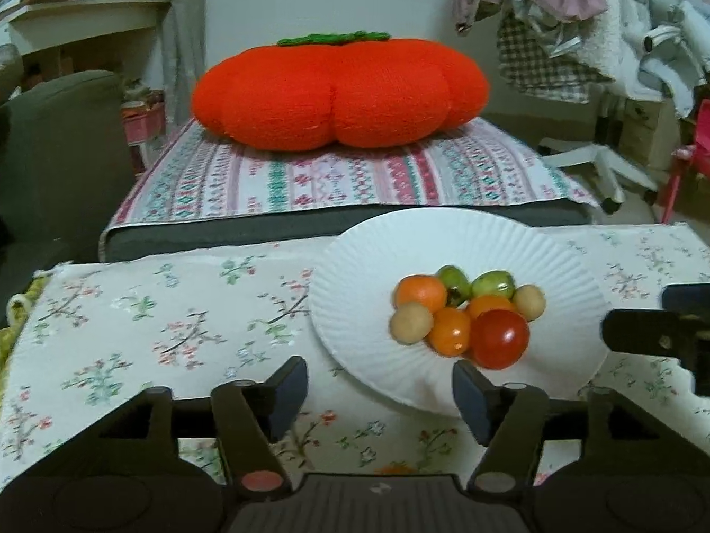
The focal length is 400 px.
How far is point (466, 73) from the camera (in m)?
0.402
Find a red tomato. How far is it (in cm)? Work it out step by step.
Pixel: (498, 332)
Opposite edges: (495, 369), (503, 309)
Apparent size = √((503 − 495)² + (369 − 309)²) = 61 px
Actual size ≈ 3.8 cm
Depth = focal length × actual size / apparent size = 400 × 3.8 / 61 = 24.9 cm
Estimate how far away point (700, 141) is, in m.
0.897
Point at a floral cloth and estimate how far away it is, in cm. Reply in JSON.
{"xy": [189, 323], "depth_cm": 27.8}
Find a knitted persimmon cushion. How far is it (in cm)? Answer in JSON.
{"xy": [301, 96], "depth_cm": 34.3}
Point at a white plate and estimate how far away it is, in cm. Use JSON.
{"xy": [357, 275], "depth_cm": 29.3}
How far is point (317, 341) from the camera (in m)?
0.275
